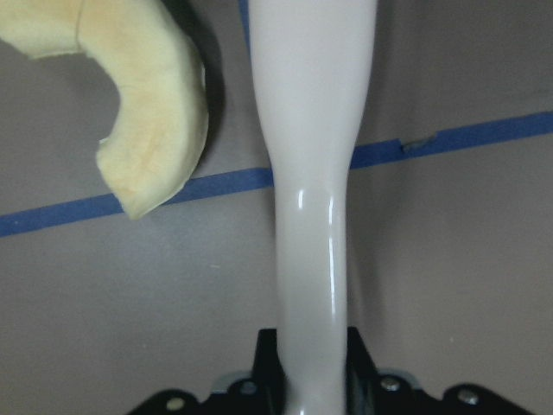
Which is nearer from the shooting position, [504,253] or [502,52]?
[502,52]

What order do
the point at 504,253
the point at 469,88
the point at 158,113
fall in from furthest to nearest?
the point at 504,253
the point at 469,88
the point at 158,113

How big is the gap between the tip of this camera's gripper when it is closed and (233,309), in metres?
0.054

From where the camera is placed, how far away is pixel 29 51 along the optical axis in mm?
154

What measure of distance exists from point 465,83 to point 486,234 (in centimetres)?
7.1

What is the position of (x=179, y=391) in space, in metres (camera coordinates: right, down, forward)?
(-0.028, 0.051, 0.109)

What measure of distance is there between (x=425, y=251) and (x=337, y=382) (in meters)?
0.088

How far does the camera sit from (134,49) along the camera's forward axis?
14.2 cm

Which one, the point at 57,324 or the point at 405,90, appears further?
the point at 57,324

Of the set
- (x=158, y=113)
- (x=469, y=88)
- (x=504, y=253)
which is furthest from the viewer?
(x=504, y=253)

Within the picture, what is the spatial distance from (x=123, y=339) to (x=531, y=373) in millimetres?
215

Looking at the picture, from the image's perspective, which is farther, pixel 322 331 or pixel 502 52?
pixel 502 52

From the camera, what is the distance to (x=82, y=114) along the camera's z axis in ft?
0.573

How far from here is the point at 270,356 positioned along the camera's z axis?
134 millimetres

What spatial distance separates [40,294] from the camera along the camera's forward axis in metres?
0.198

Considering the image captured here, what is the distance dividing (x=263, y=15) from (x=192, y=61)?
0.143 feet

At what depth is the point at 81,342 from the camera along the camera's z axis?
205 millimetres

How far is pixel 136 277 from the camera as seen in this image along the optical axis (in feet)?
0.641

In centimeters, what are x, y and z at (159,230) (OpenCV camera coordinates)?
(-5.8, 1.2, 18.9)

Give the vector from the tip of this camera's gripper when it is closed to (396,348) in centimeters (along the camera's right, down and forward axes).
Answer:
(4.8, 1.4, 4.6)

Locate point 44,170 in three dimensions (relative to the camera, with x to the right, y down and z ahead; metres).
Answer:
(-0.108, -0.015, 0.181)

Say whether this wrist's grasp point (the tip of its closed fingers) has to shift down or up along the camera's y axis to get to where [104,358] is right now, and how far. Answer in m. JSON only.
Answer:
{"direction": "down", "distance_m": 0.020}

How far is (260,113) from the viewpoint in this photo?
5.12 inches

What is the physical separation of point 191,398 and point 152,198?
81mm

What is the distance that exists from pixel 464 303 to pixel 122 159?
0.173 meters

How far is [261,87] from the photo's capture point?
125 millimetres

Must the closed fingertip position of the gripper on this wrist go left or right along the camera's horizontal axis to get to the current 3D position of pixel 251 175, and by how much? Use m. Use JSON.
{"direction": "left", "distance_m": 0.025}
